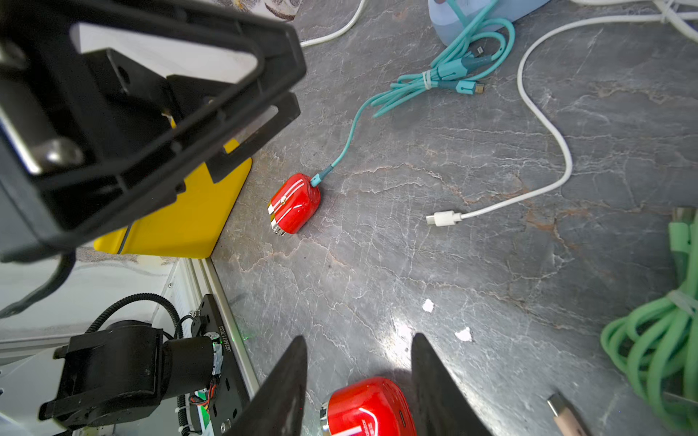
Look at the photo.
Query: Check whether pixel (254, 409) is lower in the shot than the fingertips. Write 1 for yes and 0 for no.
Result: 1.
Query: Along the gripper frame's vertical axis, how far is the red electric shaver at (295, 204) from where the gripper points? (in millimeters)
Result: The gripper should go 28 millimeters down.
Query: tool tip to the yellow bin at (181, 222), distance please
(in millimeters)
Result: Estimated at 420 millimeters.
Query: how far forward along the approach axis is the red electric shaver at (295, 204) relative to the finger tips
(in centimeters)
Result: Still 18.7 centimeters.
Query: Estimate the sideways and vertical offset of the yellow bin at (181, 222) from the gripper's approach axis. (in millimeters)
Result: You'd move 287 millimeters left and 107 millimeters down.
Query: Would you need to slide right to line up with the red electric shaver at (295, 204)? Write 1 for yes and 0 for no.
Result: 0
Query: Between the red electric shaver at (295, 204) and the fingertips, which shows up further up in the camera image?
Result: In the camera image, the red electric shaver at (295, 204) appears further up.
